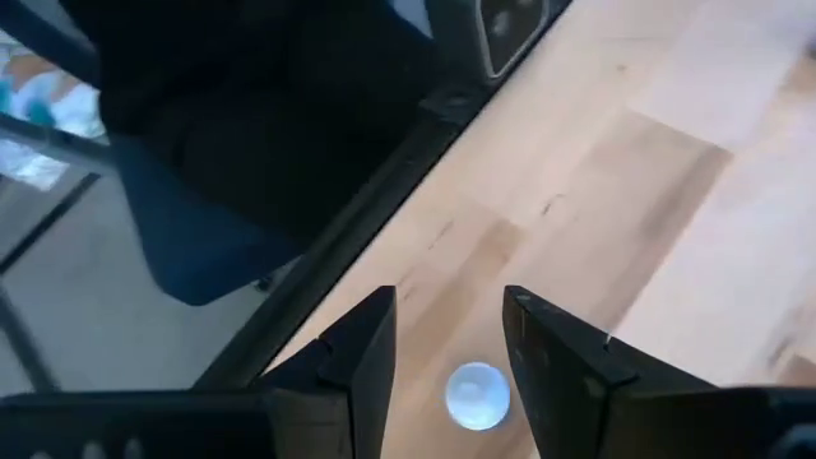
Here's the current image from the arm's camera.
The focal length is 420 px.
How far away from the viewer does the upright white-capped bottle sit? (Unit: cm)
It's roughly 14.4 cm from the lens.
Ignore everything else; how wide is the upright white-capped bottle? (Unit: cm)
Around 2.2 cm, I'd say.
how far apart the upright white-capped bottle seen at (476,392) and the black frame rail seen at (370,218)
(Unit: cm)
approx 8.2 cm
